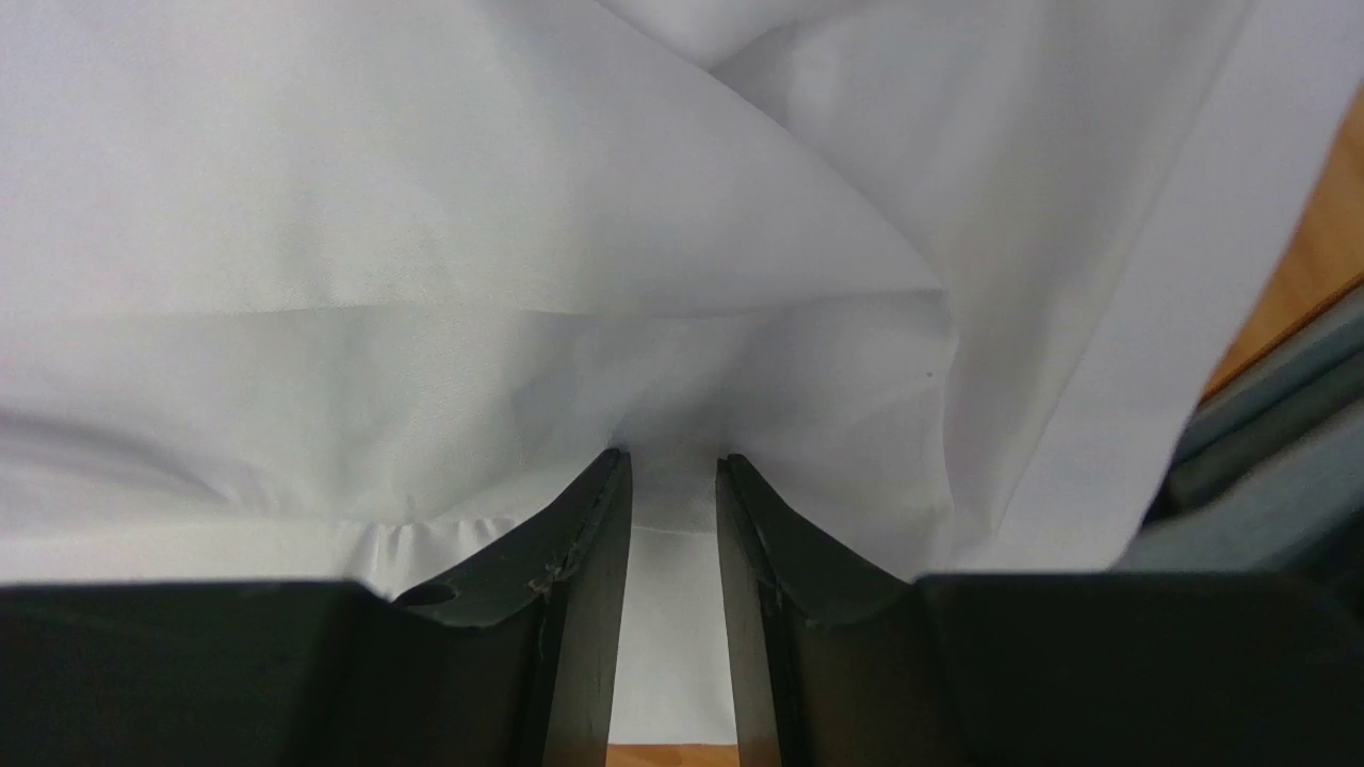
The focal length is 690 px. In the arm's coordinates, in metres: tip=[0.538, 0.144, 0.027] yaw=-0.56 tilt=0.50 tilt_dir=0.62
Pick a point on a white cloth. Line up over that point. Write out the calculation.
White cloth: pixel (433, 243)
Going straight down, the gripper lands at: (667, 452)
Gap right in the image ≈ -0.044 m
Gap up in the image ≈ 0.047 m
Image right, in the arm's axes = (cos(yaw), sin(yaw)) = (cos(-0.56), sin(-0.56)) = (0.847, -0.531)
Image up, in the arm's axes = (-sin(yaw), cos(yaw)) = (0.531, 0.847)
Move = gap right × image right + gap up × image up = -0.044 × (0.847, -0.531) + 0.047 × (0.531, 0.847) = (-0.012, 0.063) m
Goal = tip + move = (0.538, 0.144) + (-0.012, 0.063) = (0.526, 0.207) m
Length of the move = √((-0.012)² + 0.063²) = 0.064 m
Lined up to begin with (within 0.02 m)? 0.064 ≥ 0.02, so no
